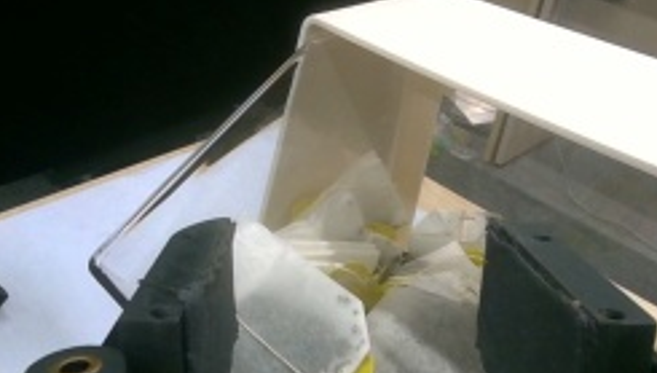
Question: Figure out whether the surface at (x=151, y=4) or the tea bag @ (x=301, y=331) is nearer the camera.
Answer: The tea bag @ (x=301, y=331).

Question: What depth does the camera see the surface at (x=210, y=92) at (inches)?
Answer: Approximately 43.3 in.

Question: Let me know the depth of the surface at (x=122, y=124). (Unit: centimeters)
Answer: Approximately 101.5 cm.

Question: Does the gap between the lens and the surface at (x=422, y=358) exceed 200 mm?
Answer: No.

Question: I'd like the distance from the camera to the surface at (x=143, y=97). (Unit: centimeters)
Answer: Approximately 101.0 cm.

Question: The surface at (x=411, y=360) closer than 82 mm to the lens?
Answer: No.

